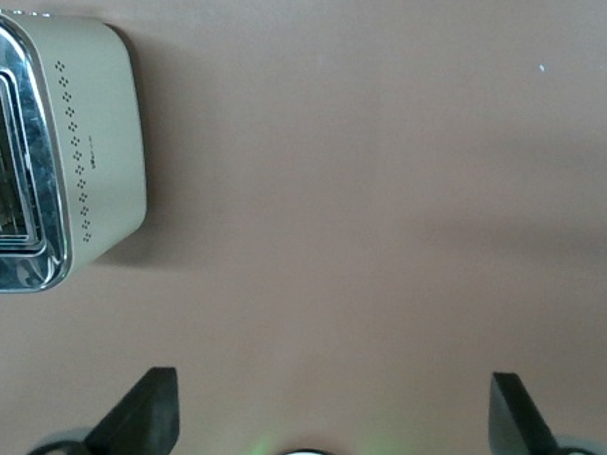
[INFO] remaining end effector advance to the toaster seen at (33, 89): 288 millimeters
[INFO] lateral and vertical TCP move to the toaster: 270 millimeters to the left / 131 millimeters up
